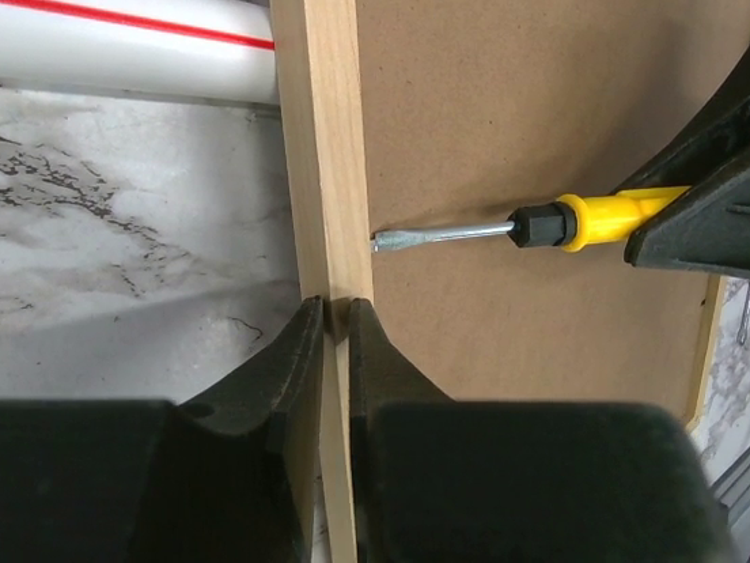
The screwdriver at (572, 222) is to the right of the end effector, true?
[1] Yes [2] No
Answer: 1
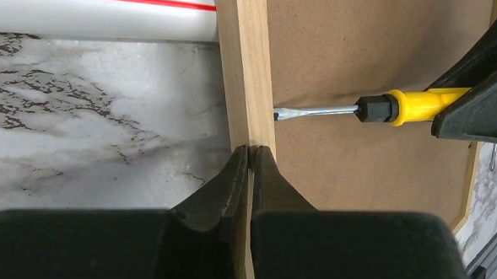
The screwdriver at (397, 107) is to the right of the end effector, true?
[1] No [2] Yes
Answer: 2
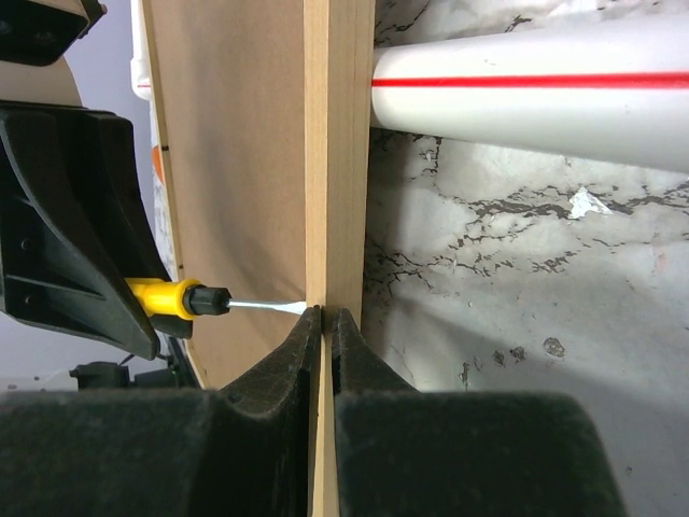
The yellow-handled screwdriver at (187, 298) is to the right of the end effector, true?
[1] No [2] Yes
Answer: 1
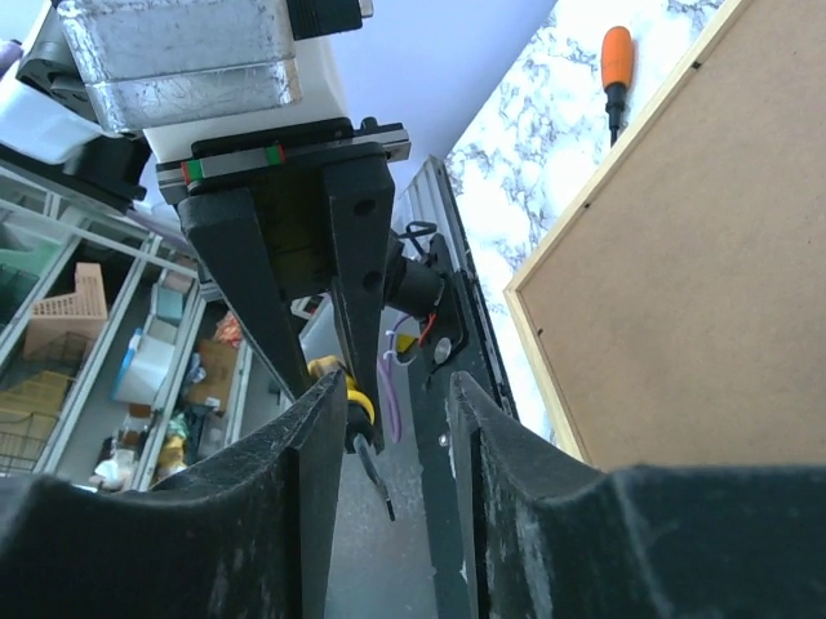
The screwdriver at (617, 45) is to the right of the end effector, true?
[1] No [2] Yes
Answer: 2
